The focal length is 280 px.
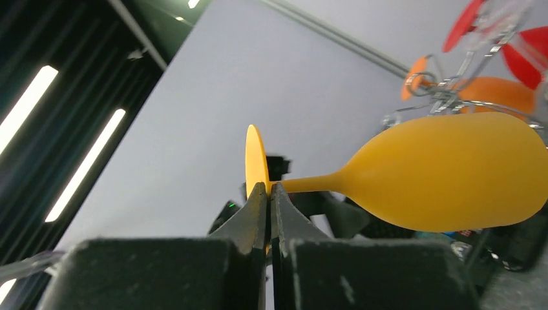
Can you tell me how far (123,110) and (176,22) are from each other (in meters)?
1.068

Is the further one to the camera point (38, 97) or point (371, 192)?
point (38, 97)

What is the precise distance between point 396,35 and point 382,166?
771 mm

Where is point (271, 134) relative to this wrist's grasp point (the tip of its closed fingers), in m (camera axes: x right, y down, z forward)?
(-0.003, -0.083, 0.724)

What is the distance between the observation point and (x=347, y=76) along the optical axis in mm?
899

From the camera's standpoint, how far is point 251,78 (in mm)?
890

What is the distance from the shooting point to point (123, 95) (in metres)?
2.468

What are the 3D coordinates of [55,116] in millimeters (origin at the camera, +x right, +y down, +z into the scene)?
(-1506, -274, 1924)

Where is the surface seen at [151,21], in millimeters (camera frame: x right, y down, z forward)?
(-925, -1027, 2120)

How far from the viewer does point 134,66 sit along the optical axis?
242.6 cm

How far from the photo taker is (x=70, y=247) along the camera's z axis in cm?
81.7

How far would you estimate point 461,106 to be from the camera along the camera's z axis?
1.160ft

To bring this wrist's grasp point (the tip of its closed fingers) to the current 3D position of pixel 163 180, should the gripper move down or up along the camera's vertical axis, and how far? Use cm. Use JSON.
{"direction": "down", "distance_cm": 5.8}

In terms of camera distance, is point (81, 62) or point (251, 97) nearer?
point (251, 97)

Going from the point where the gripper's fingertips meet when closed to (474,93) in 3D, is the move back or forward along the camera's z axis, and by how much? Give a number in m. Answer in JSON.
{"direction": "forward", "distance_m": 0.275}

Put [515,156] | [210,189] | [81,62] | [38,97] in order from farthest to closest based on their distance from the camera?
[81,62] > [38,97] > [210,189] > [515,156]

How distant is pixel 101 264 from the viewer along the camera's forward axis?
32 millimetres

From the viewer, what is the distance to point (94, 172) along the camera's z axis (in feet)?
8.377

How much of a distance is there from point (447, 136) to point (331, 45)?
2.723 feet

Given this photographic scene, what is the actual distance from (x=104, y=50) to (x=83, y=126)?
2.037 feet

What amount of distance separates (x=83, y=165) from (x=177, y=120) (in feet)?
6.662

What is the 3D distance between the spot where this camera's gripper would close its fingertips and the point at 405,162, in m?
0.079

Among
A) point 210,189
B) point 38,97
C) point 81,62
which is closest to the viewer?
point 210,189

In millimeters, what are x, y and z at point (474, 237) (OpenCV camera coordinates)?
(402, 163, 551)

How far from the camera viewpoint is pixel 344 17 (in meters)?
0.823

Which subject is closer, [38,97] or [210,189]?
[210,189]

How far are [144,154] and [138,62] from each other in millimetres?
1965
